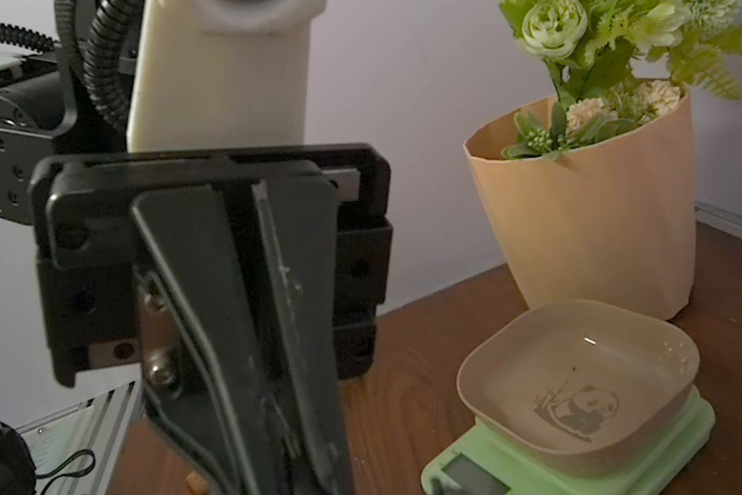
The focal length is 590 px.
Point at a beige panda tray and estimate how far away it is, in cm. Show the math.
Location: (581, 378)
Edges: (507, 325), (662, 431)
Span in pixels = √((662 − 507)² + (431 − 325)²) = 188 px
Real span ≈ 13.7 cm
Distance from the camera = focal length × real span / span in pixels = 590 × 13.7 / 188 = 43.0 cm
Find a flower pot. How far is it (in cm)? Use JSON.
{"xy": [592, 214], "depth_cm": 47.9}
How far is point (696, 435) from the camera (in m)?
0.385
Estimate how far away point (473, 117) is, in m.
0.741
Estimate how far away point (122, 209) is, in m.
0.150
